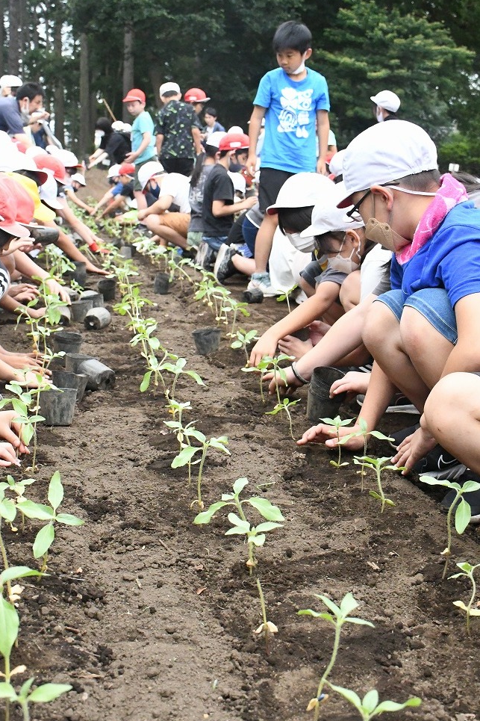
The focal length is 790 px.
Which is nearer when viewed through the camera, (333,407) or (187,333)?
(333,407)

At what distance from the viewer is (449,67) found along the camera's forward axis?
21979 millimetres

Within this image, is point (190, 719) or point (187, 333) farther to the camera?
point (187, 333)

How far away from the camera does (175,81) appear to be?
24.8 m

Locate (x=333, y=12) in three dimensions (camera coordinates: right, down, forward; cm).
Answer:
(273, -1016, 2320)

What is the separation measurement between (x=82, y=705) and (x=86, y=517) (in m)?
0.89

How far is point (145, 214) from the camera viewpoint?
27.3 ft

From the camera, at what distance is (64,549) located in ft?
7.32

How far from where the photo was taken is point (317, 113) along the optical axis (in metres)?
6.32

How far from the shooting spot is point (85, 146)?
969 inches

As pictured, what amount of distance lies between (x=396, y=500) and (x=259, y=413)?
970 millimetres

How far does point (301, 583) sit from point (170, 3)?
77.7 ft

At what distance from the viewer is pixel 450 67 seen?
22.0 metres

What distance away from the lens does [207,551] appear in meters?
2.27

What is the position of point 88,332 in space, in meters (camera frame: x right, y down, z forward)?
(-0.94, -0.17, 4.90)

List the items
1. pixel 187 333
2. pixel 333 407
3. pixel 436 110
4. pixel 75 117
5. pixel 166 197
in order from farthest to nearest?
pixel 75 117 > pixel 436 110 > pixel 166 197 > pixel 187 333 > pixel 333 407

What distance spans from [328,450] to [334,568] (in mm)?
841

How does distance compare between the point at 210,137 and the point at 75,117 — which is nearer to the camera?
the point at 210,137

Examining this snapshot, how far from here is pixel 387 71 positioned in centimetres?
1948

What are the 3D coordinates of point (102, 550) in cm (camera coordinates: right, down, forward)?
(-39, 54, 226)

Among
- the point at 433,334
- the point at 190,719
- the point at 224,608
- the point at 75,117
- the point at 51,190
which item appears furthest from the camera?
the point at 75,117

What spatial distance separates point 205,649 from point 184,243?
667 cm

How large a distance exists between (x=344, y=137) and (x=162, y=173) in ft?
46.8
